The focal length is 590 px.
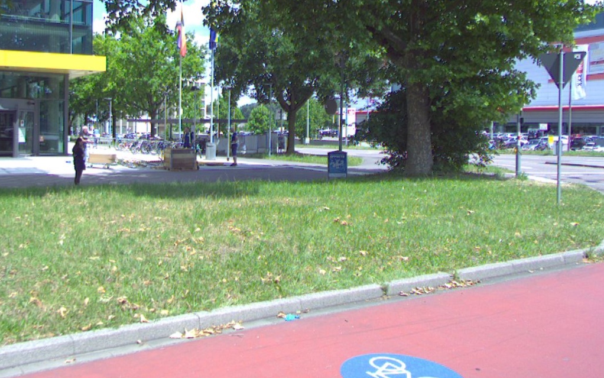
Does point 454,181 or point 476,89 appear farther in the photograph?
point 476,89

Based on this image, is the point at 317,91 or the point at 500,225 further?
the point at 317,91

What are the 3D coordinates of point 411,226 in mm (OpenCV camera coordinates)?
(1423, 463, 8472)

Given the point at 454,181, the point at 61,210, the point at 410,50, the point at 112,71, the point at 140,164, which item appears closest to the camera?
the point at 61,210

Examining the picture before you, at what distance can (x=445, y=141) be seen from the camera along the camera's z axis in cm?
1885

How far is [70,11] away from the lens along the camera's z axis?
94.4 feet

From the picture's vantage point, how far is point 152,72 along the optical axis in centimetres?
5645

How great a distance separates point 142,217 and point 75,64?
22179mm

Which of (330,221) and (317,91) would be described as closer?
(330,221)

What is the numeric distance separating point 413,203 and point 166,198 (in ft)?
13.7

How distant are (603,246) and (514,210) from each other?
2.46 metres

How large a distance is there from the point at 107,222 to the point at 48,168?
1635cm

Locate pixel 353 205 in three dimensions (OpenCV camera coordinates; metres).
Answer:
(0.77, 0.24, 9.82)

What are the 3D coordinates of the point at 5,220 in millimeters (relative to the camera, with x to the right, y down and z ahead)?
(-4096, 463, 7636)

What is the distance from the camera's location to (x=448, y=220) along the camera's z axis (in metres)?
9.17

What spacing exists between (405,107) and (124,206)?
1200 centimetres

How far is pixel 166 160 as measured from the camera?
25058 mm

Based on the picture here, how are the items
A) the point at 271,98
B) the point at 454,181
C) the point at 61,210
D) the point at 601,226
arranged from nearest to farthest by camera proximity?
1. the point at 61,210
2. the point at 601,226
3. the point at 454,181
4. the point at 271,98

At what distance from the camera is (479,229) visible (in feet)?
28.2

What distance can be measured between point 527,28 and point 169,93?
1849 inches

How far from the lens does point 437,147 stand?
19459 mm

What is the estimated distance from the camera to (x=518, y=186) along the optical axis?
15185 mm

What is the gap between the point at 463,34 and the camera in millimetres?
18392
